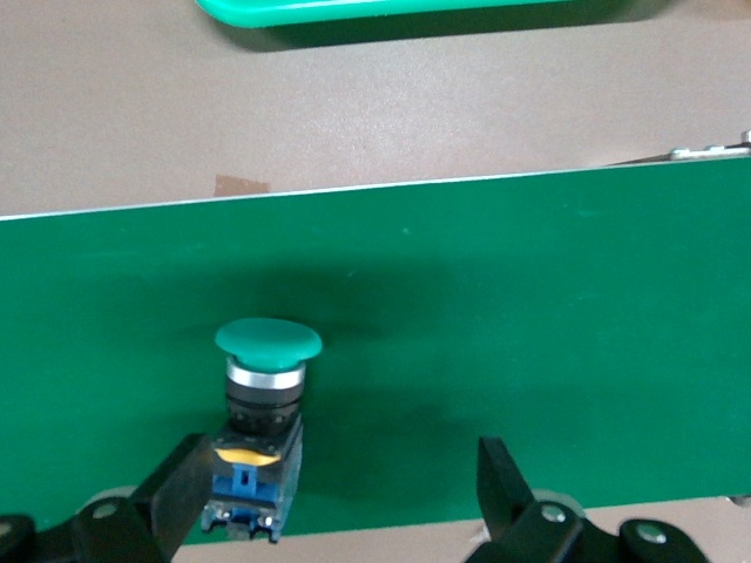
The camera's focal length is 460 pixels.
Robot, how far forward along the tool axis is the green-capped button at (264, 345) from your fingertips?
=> 1.0 centimetres.
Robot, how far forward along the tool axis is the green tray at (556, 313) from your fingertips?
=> 2.7 centimetres.
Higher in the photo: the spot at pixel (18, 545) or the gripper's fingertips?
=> In the photo, the gripper's fingertips appear higher than the spot at pixel (18, 545).
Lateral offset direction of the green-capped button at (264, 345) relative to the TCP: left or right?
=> Looks like left.
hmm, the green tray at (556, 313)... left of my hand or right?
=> I'm going with right.
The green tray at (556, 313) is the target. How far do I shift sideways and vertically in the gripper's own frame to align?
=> Move the gripper 8.4 centimetres to the right and 4.4 centimetres up.
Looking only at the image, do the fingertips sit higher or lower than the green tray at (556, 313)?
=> The fingertips are lower in the image.
